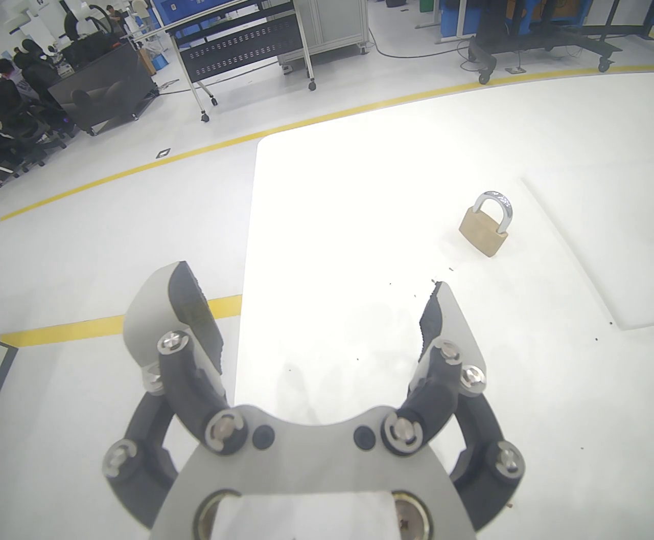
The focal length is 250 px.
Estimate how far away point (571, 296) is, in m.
0.208
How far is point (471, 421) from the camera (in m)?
0.077
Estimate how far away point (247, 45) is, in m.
2.022
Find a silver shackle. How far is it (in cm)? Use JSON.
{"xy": [496, 196], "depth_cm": 20.8}
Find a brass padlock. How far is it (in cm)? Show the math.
Pixel: (480, 229)
Edges: (470, 208), (507, 234)
Span in pixels = sqrt((507 - 470)**2 + (234 - 208)**2) = 45 px
True span ~ 4.2 cm
Depth = focal length * true span / span in pixels = 250 * 4.2 / 45 = 23.3 cm
